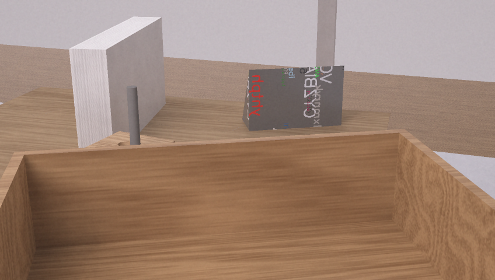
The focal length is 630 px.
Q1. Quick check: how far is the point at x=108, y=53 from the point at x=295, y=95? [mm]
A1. Approximately 222 mm.

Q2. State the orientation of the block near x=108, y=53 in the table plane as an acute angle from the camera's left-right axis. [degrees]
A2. Approximately 82°.

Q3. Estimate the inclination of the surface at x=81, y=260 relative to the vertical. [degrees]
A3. Approximately 90°.

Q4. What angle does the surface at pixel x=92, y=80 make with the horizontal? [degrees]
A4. Approximately 90°.

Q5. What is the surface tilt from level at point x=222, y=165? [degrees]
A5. Approximately 90°.

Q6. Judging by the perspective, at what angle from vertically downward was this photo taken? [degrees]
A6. Approximately 71°.

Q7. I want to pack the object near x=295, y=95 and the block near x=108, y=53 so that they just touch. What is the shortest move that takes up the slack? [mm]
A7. Approximately 109 mm.

